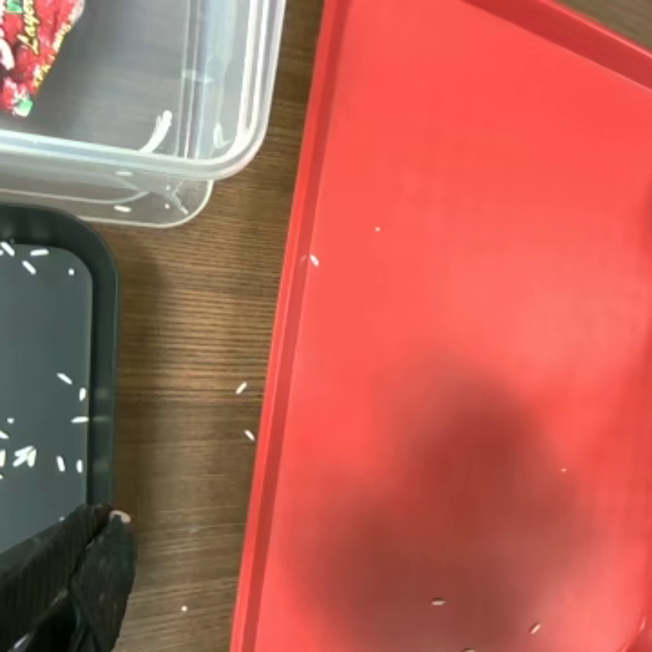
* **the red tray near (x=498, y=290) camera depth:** 34 cm
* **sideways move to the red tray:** right 5 cm
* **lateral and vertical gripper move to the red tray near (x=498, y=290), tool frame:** right 5 cm, down 6 cm
